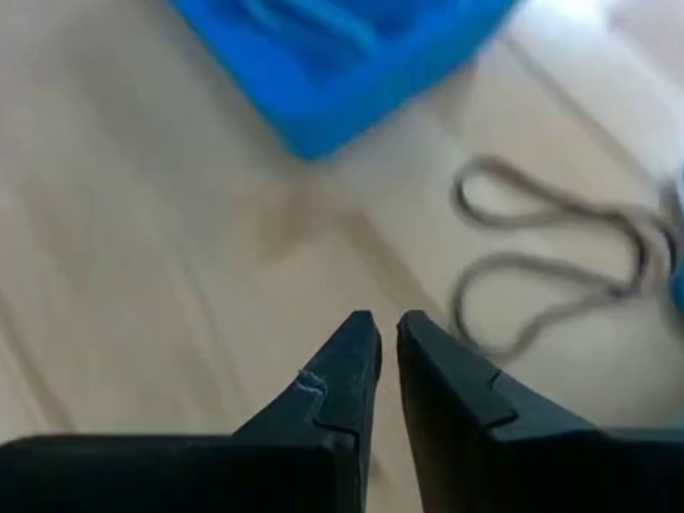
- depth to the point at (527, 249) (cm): 17
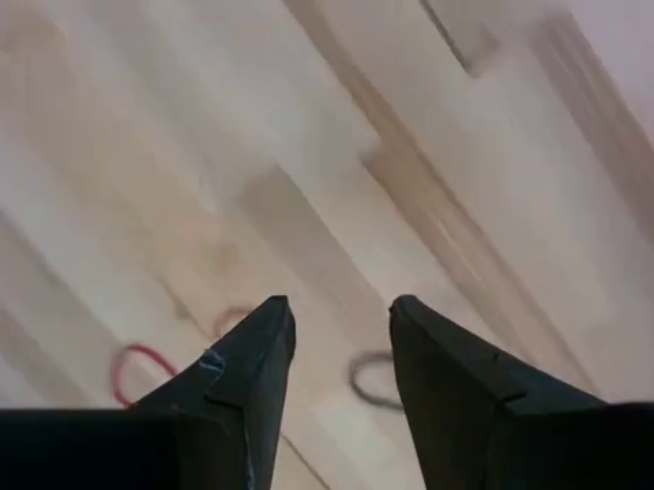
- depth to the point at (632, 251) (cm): 20
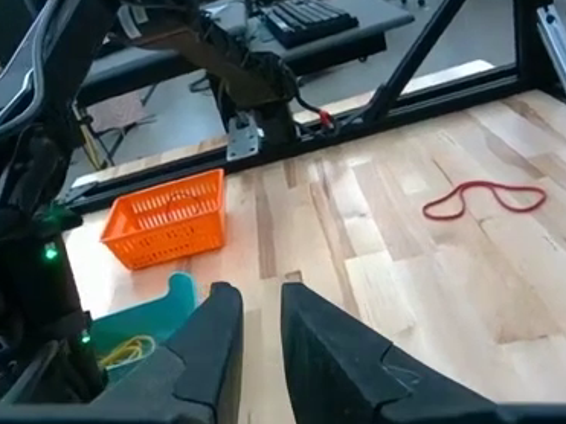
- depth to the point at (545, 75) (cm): 71
